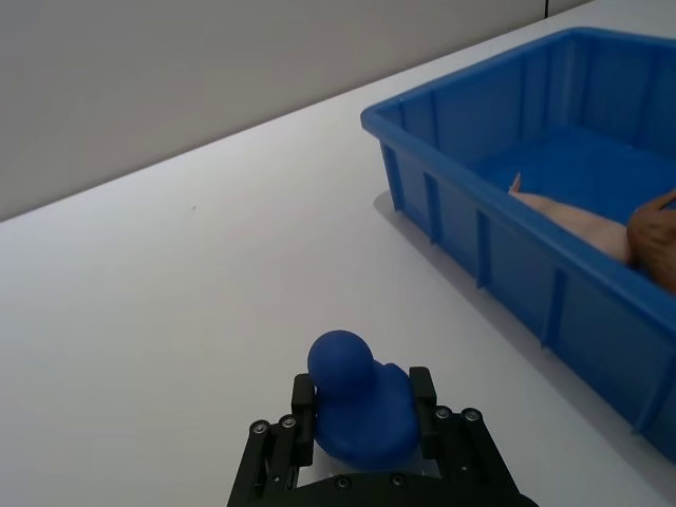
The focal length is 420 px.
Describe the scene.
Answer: A black gripper holds a small, rounded blue object over a white surface. To the right is a blue plastic bin with a pale pinkish item and a brown item inside. A plain light wall is behind them.
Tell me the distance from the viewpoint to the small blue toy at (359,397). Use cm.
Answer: ~15.6 cm
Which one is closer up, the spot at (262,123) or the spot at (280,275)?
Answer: The spot at (280,275)
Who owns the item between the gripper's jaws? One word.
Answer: Unknown
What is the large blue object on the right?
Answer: Bin
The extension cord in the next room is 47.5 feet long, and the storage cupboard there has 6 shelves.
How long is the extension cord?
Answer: The extension cord is 47.5 feet long.
